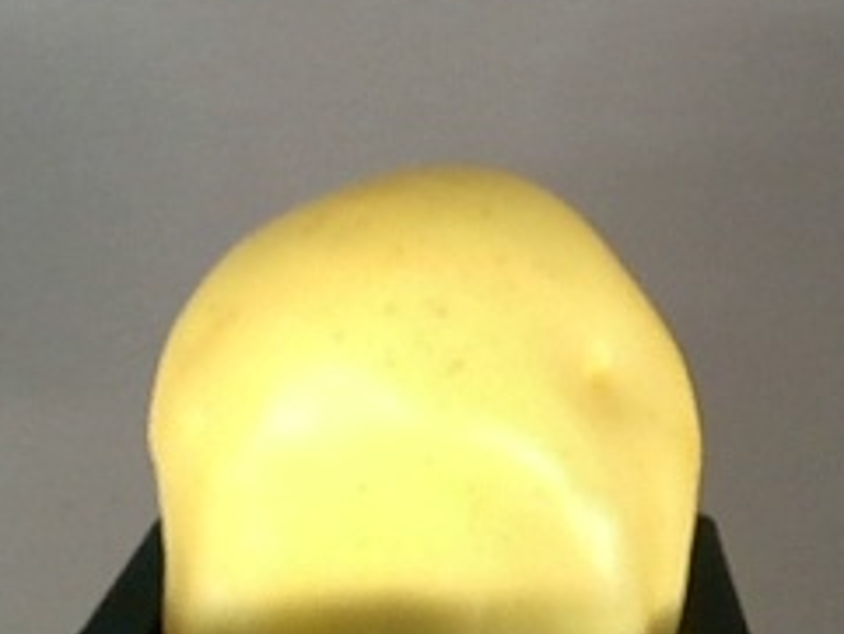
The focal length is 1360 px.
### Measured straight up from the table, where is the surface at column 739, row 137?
0.0 inches

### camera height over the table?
13.0 inches

